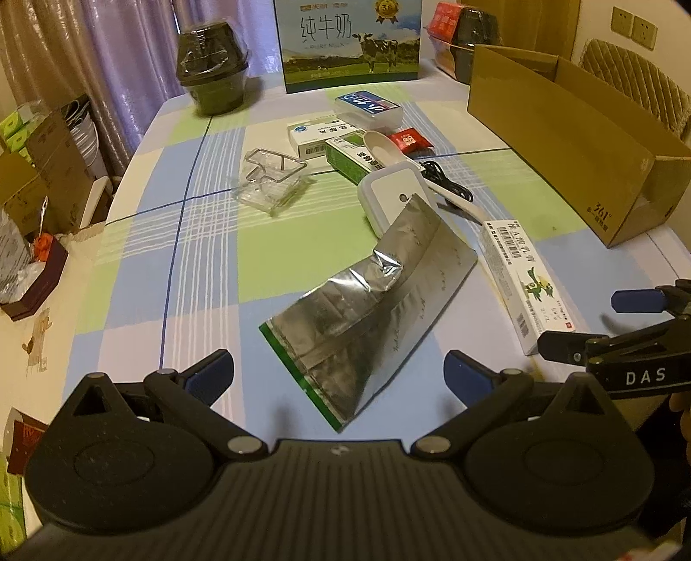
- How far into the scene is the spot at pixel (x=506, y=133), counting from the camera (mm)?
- 402 mm
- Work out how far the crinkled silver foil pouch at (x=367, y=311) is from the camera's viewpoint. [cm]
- 19.5 cm
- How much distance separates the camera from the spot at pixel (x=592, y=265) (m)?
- 0.269 m
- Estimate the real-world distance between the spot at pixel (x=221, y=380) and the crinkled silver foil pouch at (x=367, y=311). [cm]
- 10.1 cm
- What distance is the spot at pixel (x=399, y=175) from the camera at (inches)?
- 11.2 in
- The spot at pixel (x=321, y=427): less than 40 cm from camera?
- yes
